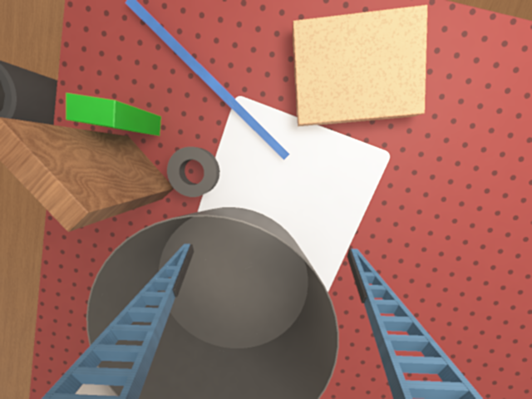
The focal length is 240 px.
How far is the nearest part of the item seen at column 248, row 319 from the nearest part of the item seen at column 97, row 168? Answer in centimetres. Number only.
2.7
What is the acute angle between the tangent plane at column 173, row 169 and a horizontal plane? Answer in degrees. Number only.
0
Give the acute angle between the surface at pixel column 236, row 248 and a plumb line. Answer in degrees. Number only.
90
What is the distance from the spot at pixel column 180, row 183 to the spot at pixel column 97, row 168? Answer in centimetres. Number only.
9.5
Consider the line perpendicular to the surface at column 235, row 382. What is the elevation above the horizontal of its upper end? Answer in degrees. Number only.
8
